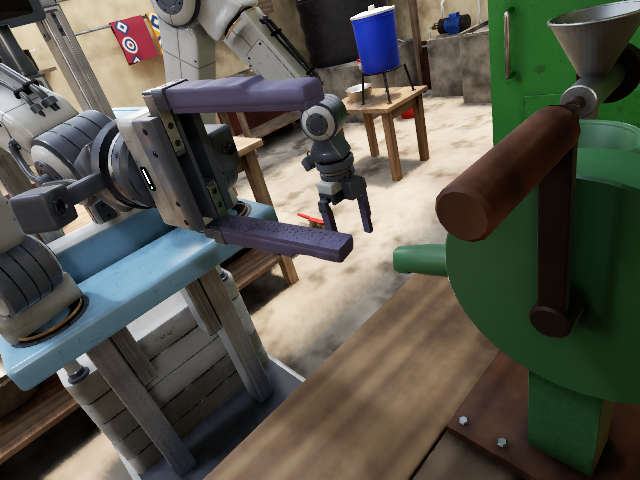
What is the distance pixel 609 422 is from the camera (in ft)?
1.318

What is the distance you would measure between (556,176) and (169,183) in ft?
0.779

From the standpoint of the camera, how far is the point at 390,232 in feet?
7.971

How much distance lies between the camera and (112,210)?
2.732 feet

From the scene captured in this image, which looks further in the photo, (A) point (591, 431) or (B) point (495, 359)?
(B) point (495, 359)

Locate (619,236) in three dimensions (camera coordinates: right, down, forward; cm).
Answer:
(18.5, -0.2, 25.2)

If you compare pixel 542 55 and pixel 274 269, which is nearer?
pixel 542 55

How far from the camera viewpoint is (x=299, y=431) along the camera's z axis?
539 mm

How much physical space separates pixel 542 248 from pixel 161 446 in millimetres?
1150

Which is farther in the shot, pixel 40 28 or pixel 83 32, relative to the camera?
pixel 83 32

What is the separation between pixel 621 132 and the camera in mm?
335

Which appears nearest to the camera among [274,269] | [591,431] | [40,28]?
[591,431]

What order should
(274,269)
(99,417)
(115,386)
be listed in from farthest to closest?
(274,269) > (99,417) > (115,386)

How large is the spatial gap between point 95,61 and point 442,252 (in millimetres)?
4063

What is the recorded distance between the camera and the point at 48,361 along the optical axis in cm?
64.7

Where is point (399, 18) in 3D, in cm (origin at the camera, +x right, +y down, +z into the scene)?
(92.6, -258.0, 476.8)

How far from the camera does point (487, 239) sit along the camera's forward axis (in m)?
0.324

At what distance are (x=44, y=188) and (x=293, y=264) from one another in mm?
1945

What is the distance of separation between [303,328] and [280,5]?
4185 millimetres

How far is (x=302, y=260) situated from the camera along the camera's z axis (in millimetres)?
2412

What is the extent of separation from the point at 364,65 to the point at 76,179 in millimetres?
2733

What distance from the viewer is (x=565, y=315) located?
27.6cm

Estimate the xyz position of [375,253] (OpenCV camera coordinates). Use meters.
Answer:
(0.309, 0.075, 2.283)
